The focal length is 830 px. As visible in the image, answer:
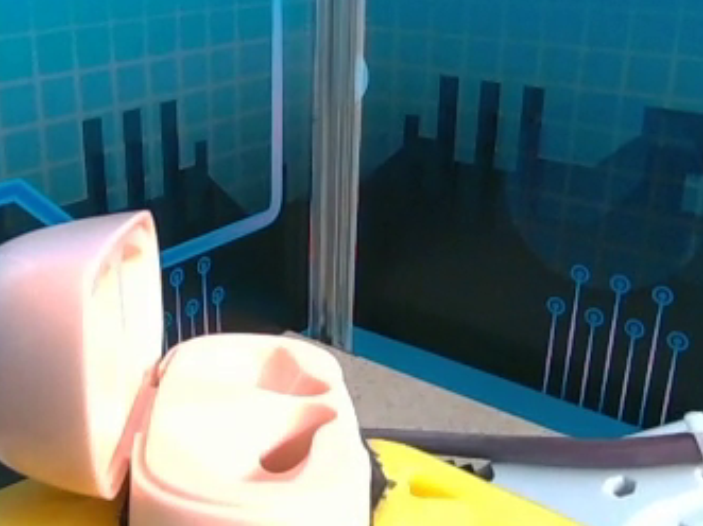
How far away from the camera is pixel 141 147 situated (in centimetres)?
70.1

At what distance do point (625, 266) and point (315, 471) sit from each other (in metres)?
0.759

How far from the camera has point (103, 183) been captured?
676 mm

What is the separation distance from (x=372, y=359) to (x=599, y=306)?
0.857ft

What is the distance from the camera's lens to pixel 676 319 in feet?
2.556

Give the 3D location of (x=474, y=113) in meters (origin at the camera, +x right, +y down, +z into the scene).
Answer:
(0.119, -0.148, 0.825)

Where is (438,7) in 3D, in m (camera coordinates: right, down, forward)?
(0.084, -0.250, 0.808)

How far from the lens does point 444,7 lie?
804mm

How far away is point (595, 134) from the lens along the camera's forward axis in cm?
76.6

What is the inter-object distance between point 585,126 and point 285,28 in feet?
0.984

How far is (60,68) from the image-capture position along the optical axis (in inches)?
24.01

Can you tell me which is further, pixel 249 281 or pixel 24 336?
pixel 249 281

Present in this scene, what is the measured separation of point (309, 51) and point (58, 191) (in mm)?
335

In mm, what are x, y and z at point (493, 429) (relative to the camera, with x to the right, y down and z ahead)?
(127, 151, 799)

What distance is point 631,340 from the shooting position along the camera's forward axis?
81.0cm

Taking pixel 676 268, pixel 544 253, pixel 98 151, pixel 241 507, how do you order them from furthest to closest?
1. pixel 544 253
2. pixel 676 268
3. pixel 98 151
4. pixel 241 507

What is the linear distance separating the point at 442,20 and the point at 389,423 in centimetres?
39.0

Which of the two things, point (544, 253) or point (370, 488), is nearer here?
point (370, 488)

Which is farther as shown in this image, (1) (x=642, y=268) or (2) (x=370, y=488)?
(1) (x=642, y=268)

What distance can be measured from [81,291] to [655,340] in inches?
30.83

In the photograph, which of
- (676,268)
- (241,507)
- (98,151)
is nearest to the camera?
(241,507)

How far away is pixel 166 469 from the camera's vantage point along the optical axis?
7.2 cm

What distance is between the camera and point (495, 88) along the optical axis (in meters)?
0.803
